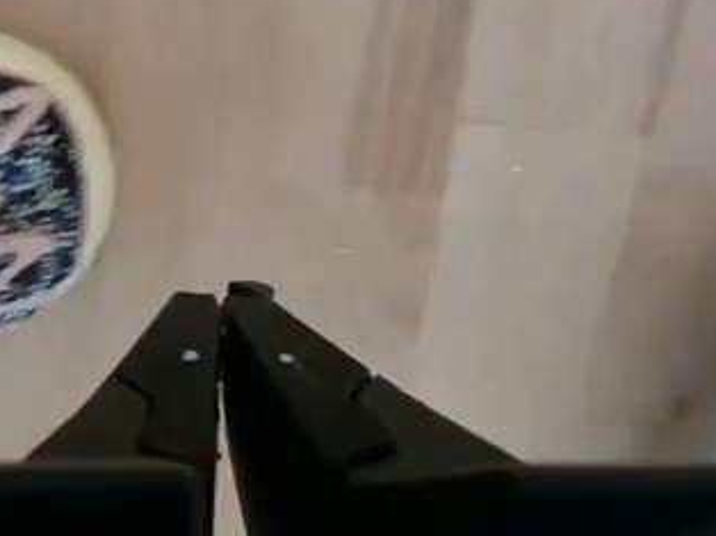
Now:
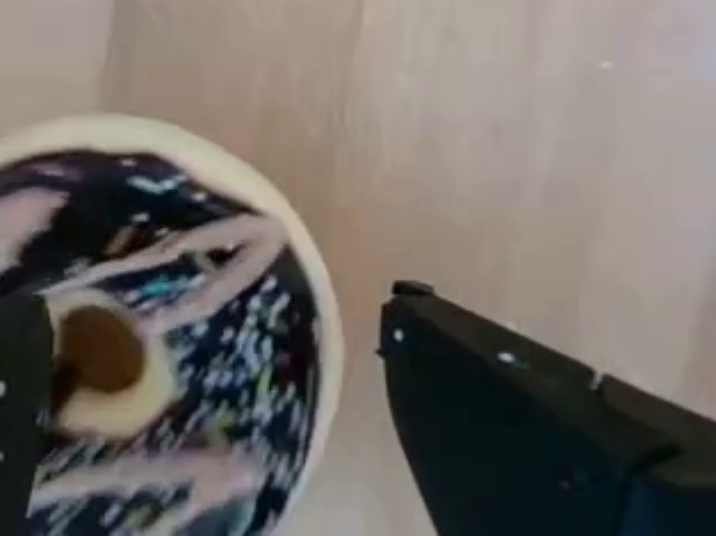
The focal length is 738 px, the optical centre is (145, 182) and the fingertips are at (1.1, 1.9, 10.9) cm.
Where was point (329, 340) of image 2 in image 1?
[91, 156]
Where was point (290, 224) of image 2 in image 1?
[58, 85]
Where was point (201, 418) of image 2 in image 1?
[13, 212]
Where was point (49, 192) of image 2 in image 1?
out of view
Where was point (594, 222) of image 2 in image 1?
[274, 62]
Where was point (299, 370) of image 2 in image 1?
[70, 178]
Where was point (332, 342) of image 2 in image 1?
[95, 157]
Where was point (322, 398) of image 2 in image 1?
[89, 192]
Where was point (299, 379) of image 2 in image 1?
[70, 183]
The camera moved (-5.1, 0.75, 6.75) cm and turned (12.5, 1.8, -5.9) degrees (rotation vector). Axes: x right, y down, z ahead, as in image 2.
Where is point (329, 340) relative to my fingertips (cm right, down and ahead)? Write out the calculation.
Same point in image 1: (91, 156)
Lens distortion: small
Corrected for the turn = (91, 156) rotated by (-12.5, -1.8, 5.9) degrees = (61, 312)
Disparity in x = 61 - 329 = -268 px
Pixels from centre = 61 - 145 = -84 px
Depth = (focal length * move right - pixels from centre * move ahead) / disparity = (738 * (-5.1) - (-84) * 6.75) / (-268) = (-3763.8 - (-567)) / (-268) = -3196.8 / (-268) = 11.9 cm
Right of the camera = (x - centre x) * depth / focal length = (329 - 145) * 11.9 / 738 = 3.0 cm
Down from the camera = (y - centre y) * depth / focal length = (340 - 182) * 11.9 / 738 = 2.5 cm
From the fingertips = (right, down, depth) - fingertips = (3.0, 2.5, 11.9) - (1.1, 1.9, 10.9) = (1.9, 0.6, 1.0) cm
Between the fingers? maybe
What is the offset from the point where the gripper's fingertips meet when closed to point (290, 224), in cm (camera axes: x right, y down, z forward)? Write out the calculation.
Same point in image 1: (58, 85)
Lens distortion: small
Corrected for the turn = (58, 85) rotated by (-12.5, -1.8, 5.9) degrees = (37, 237)
Disparity in x = 37 - 290 = -253 px
Pixels from centre = 37 - 145 = -108 px
Depth = (focal length * move right - pixels from centre * move ahead) / disparity = (738 * (-5.1) - (-108) * 6.75) / (-253) = (-3763.8 - (-729)) / (-253) = -3034.8 / (-253) = 12.0 cm
Right of the camera = (x - centre x) * depth / focal length = (290 - 145) * 12.0 / 738 = 2.4 cm
Down from the camera = (y - centre y) * depth / focal length = (224 - 182) * 12.0 / 738 = 0.7 cm
From the fingertips = (right, down, depth) - fingertips = (2.4, 0.7, 12.0) - (1.1, 1.9, 10.9) = (1.3, -1.2, 1.1) cm
Between the fingers? maybe
